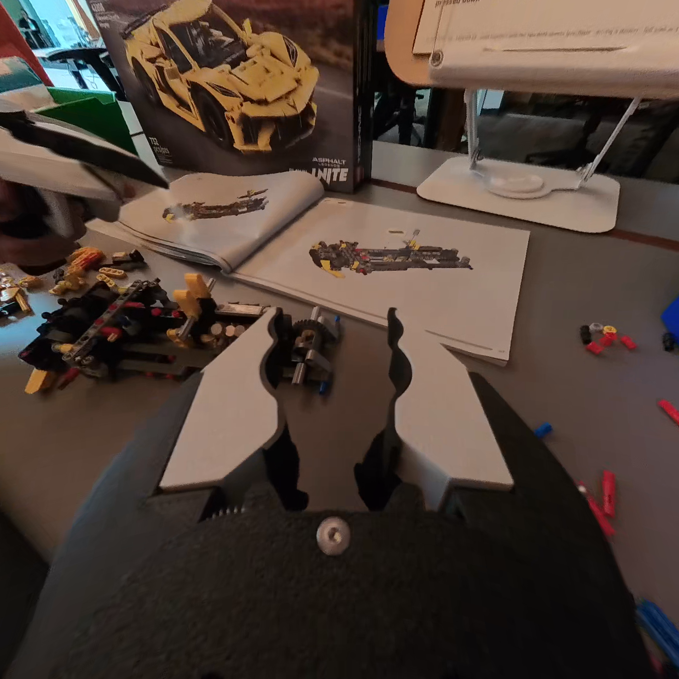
From the camera, how far is point 345,510? Give it in mm. Roughly 152 mm
which of point 36,46 and point 582,86 does the camera see from farther away Point 36,46
Which is nearest the camera out of point 473,125 and point 43,26? Point 473,125
